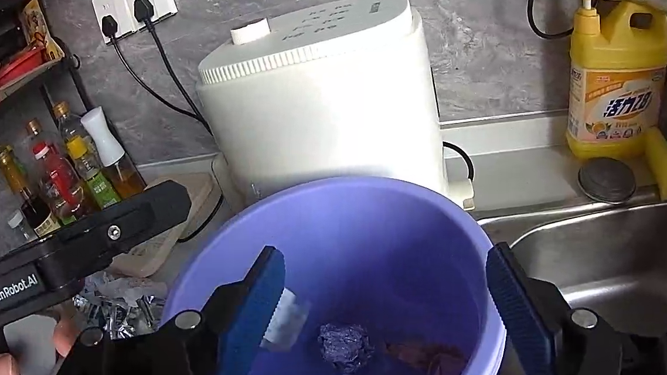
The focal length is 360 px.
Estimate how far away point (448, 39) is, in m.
0.447
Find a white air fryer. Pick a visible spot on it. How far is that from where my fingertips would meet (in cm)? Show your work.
Where the fingertips would meet: at (386, 253), depth ≈ 12.9 cm
White air fryer: at (317, 92), depth ≈ 24.5 cm
Ahead = object depth − fingertip depth = 24.5 − 12.9 = 11.6 cm
Right of the fingertips ≈ -4.7 cm
Down from the fingertips ≈ -7.9 cm
Distance = √(ahead² + right² + down²) = √(11.6² + (-4.7)² + (-7.9)²) = 14.8 cm
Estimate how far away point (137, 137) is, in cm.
57.7
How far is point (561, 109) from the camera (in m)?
0.483
